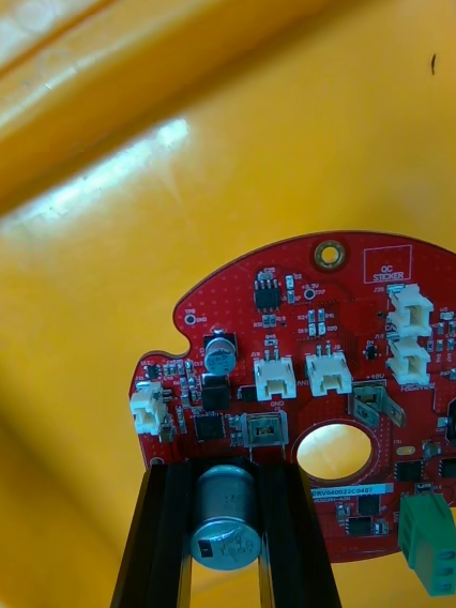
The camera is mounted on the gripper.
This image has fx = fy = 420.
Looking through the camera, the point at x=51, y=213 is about 0.201m away.
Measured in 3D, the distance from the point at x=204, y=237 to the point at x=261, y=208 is 0.031m.
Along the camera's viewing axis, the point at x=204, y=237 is 0.206m out.
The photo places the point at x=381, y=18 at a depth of 0.172m.
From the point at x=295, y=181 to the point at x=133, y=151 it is 0.078m.
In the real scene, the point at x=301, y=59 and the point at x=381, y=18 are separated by 0.038m, point to point.
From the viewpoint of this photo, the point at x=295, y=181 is 0.197m away.
